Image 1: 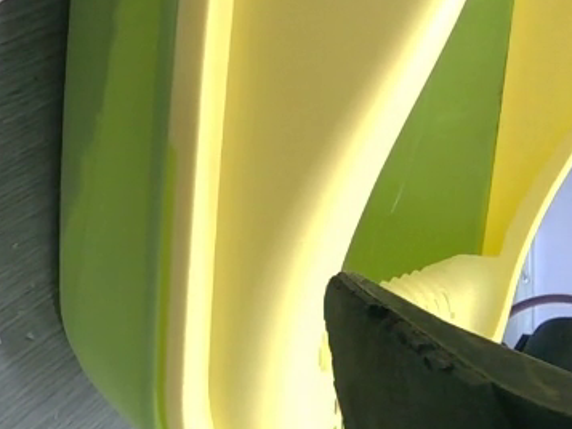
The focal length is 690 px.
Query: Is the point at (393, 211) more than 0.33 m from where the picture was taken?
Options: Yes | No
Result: Yes
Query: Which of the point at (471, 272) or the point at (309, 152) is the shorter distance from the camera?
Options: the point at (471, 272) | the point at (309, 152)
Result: the point at (309, 152)
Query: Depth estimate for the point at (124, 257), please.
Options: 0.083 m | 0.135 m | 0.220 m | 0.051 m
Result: 0.220 m
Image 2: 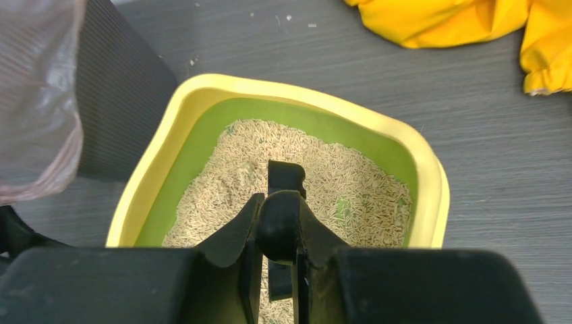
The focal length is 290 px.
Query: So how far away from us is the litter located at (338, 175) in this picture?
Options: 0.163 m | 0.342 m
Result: 0.342 m
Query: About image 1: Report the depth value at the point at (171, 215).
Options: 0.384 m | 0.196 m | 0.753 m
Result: 0.196 m
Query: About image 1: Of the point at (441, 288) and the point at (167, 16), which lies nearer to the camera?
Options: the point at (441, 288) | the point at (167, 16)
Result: the point at (167, 16)
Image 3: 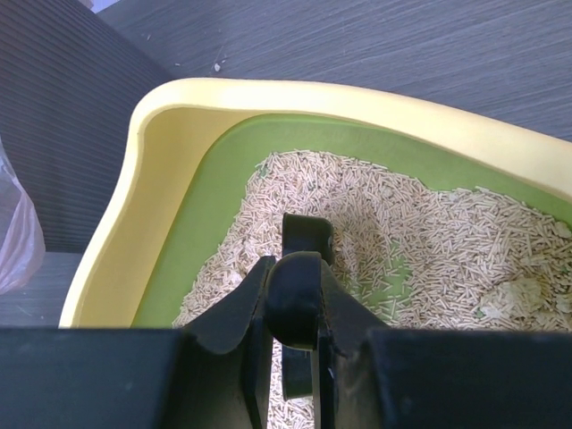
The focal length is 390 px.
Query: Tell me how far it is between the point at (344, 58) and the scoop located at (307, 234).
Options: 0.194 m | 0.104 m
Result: 0.194 m
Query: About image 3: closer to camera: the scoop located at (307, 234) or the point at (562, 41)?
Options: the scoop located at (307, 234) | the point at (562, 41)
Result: the scoop located at (307, 234)
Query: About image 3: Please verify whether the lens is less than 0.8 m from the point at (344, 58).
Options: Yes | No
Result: Yes
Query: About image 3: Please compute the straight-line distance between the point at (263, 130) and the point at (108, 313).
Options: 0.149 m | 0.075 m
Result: 0.149 m
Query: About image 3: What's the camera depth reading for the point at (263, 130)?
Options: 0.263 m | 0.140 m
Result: 0.263 m
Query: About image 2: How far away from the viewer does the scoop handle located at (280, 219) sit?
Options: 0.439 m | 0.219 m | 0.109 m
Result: 0.109 m
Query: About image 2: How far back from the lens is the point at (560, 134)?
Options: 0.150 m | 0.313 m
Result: 0.313 m
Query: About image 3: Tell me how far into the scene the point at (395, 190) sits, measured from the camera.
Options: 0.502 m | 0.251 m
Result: 0.251 m
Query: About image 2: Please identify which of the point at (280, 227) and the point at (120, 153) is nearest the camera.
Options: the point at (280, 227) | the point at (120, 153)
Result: the point at (280, 227)
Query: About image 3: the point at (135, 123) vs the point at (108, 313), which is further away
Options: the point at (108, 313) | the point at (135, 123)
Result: the point at (108, 313)
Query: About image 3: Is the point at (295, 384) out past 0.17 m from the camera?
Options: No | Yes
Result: No
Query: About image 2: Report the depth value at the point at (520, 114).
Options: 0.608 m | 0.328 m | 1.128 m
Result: 0.328 m
